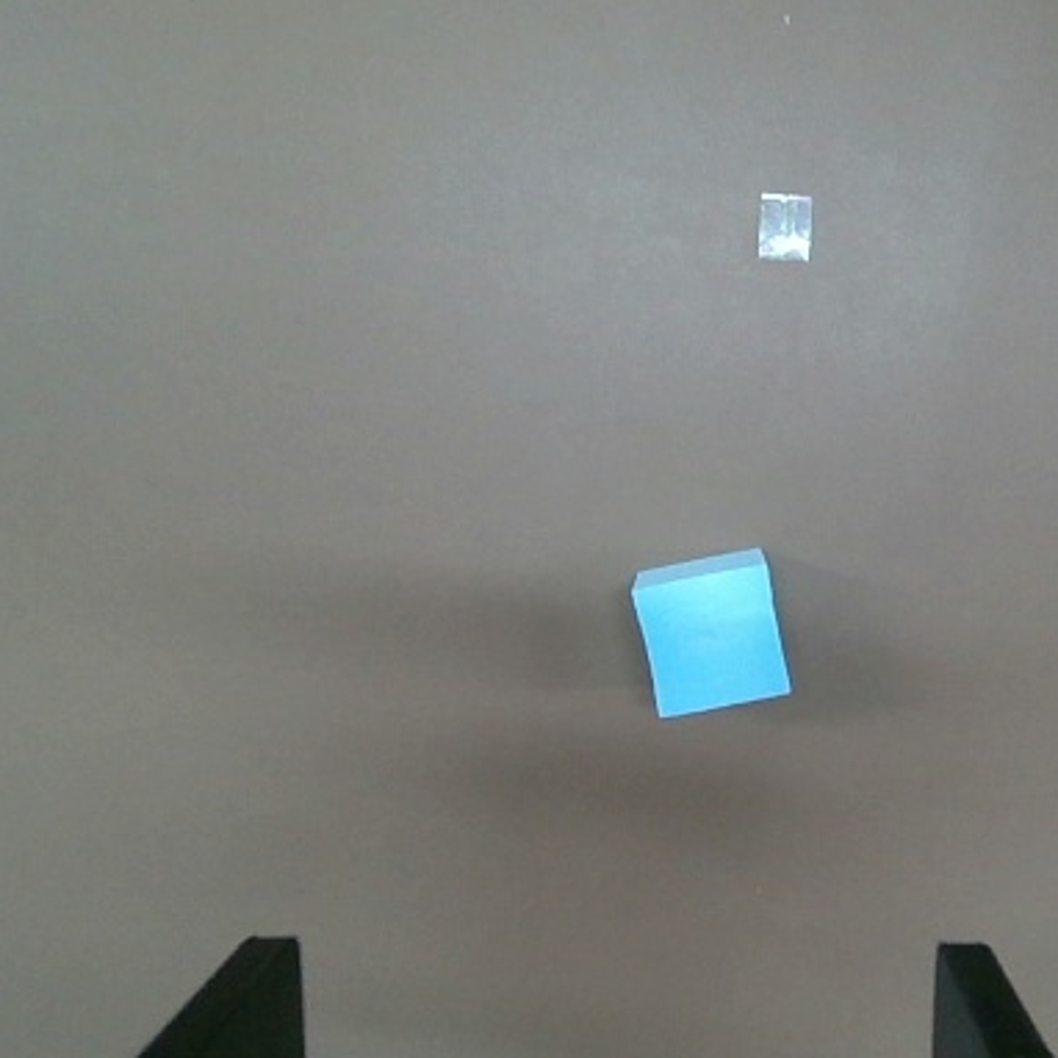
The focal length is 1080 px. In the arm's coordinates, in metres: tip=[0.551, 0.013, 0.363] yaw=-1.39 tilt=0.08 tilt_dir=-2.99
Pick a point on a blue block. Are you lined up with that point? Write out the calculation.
Blue block: at (710, 621)
Going straight down, the gripper lands at: (670, 555)
Error right in the image: about 0.018 m
Error up in the image: about -0.022 m
Image right, in the arm's axes = (cos(yaw), sin(yaw)) = (cos(-1.39), sin(-1.39)) = (0.180, -0.984)
Image up, in the arm's axes = (-sin(yaw), cos(yaw)) = (0.984, 0.180)
Move = error right * image right + error up * image up = 0.018 * (0.180, -0.984) + (-0.022) * (0.984, 0.180) = (-0.018, -0.022) m
Target = tip + move = (0.551, 0.013) + (-0.018, -0.022) = (0.533, -0.009) m
Distance to move = sqrt((-0.018)^2 + (-0.022)^2) = 0.028 m
Lined up (within 0.02 m)? 0.028 >= 0.02, so no
